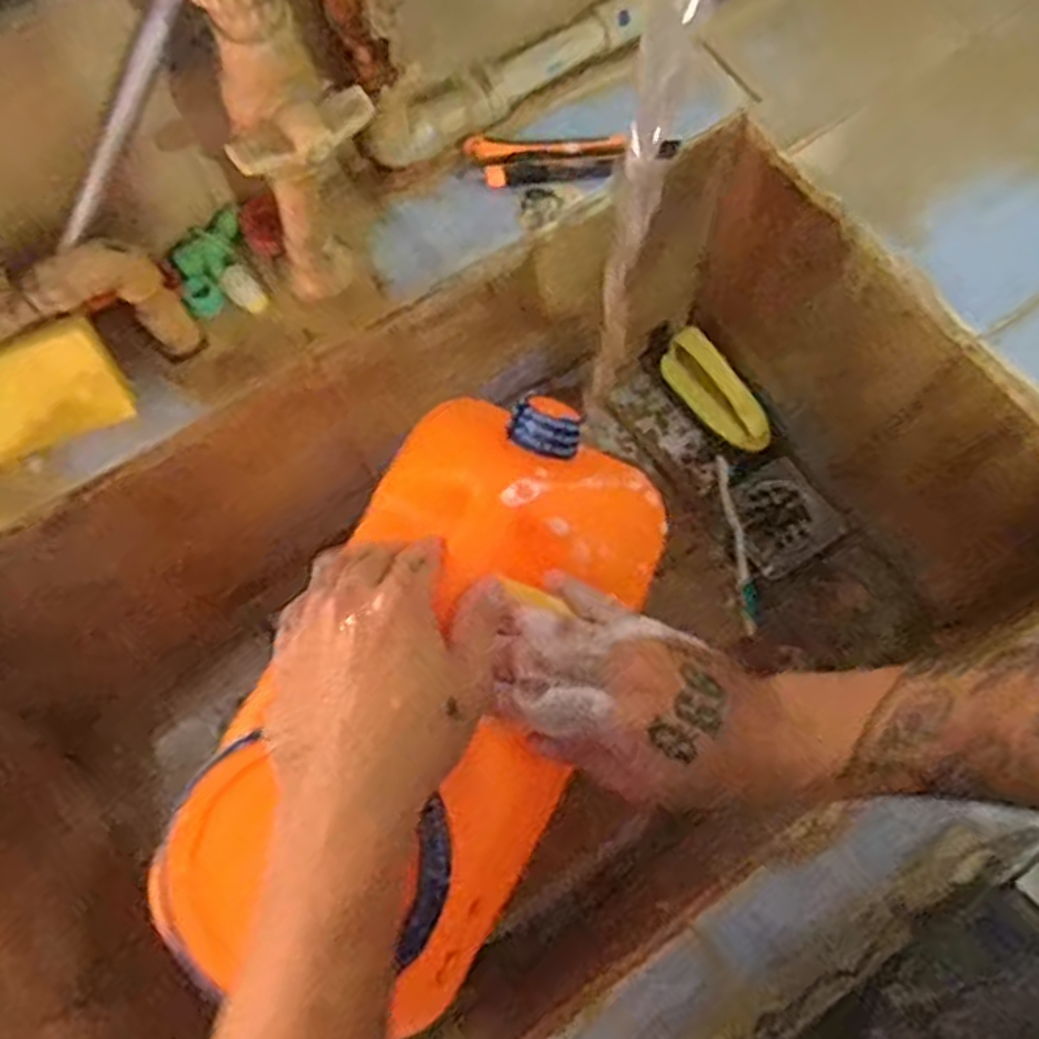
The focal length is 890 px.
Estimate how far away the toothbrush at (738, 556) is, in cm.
86.8
